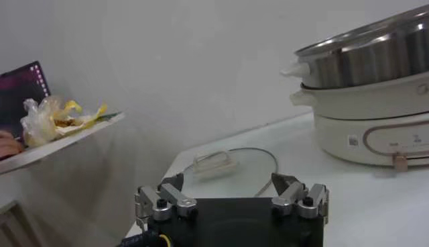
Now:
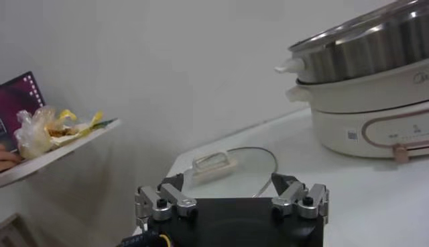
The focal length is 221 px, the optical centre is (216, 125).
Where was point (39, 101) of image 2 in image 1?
[45, 91]
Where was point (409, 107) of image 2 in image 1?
[411, 116]
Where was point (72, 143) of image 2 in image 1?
[77, 134]
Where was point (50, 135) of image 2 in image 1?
[55, 124]
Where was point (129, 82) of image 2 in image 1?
[134, 77]
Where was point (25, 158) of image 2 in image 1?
[29, 146]
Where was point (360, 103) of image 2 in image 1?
[363, 110]
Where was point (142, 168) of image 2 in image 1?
[142, 163]
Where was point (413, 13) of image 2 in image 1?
[420, 26]
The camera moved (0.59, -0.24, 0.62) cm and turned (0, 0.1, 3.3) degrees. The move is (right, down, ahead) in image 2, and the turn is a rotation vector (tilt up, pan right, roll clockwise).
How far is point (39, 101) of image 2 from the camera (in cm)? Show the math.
In image 1: (45, 91)
Lens distortion: small
Corrected for the turn = (45, 91) rotated by (0, -0.1, -3.3) degrees = (43, 101)
Shift in x = 43 - 39 = 4 px, too small to triangulate
Estimated depth: about 72.9 cm
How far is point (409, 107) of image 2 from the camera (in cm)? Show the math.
In image 1: (411, 116)
Lens distortion: small
Corrected for the turn = (411, 116) rotated by (0, -0.1, -3.3) degrees = (409, 105)
Shift in y = 105 - 107 = -2 px, too small to triangulate
Estimated depth: about 30.9 cm
